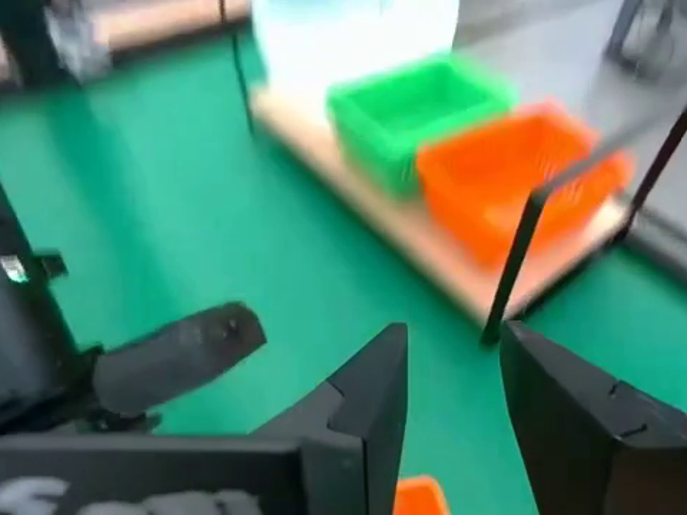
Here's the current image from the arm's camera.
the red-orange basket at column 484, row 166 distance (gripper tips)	0.350 m.
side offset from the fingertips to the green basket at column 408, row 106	Left: 0.012 m.
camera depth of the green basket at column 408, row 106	0.484 m.
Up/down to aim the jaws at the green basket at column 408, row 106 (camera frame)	Up.
